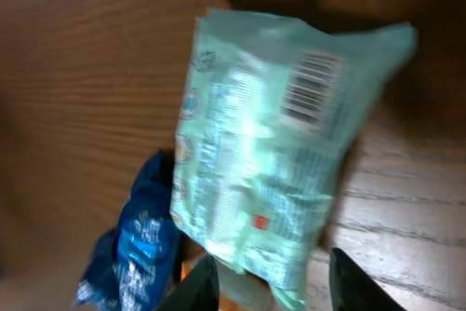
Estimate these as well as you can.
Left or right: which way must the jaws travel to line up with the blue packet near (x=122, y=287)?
left
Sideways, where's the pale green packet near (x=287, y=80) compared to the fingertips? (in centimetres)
right by 0.8
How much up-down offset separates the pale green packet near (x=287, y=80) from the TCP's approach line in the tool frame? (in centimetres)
up by 5.5
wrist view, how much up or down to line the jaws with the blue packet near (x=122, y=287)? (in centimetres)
down by 7.3
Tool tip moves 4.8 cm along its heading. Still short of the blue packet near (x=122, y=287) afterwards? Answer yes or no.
Yes.
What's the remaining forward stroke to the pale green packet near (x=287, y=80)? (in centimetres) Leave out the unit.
3.2
